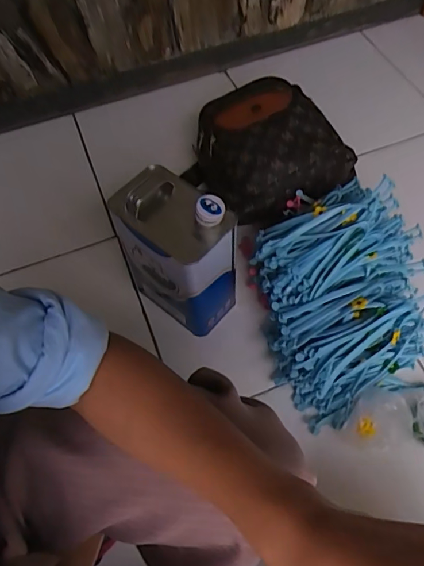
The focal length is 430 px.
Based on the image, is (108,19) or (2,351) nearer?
(2,351)

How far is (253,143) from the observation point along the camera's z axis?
77.4cm

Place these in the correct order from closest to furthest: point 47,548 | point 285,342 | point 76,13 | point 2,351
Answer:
1. point 2,351
2. point 47,548
3. point 285,342
4. point 76,13

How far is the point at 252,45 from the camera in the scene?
103.5 centimetres

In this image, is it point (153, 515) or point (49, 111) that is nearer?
point (153, 515)

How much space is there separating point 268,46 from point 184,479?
1.062 meters

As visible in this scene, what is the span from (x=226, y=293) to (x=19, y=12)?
66.2cm

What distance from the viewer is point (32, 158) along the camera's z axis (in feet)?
3.201

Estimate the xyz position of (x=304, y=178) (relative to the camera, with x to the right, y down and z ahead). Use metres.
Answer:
(0.163, -0.184, 0.764)

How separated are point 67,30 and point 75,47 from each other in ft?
0.116

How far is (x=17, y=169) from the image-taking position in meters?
0.972

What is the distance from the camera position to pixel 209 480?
0.772ft

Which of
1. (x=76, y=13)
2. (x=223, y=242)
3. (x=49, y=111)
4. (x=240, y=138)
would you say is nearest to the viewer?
(x=223, y=242)

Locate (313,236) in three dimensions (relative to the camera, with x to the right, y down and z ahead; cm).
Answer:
(15.7, -7.1, 66.7)

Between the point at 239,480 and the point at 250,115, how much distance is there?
0.707 metres

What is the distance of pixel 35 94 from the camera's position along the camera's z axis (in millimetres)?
940

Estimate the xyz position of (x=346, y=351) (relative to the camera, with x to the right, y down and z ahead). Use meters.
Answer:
(0.198, 0.102, 0.640)

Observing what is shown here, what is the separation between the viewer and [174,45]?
0.986 meters

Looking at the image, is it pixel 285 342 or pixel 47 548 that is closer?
pixel 47 548

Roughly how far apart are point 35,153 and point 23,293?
779mm

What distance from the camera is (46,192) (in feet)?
3.215

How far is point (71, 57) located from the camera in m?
0.911

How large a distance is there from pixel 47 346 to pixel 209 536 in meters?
0.167
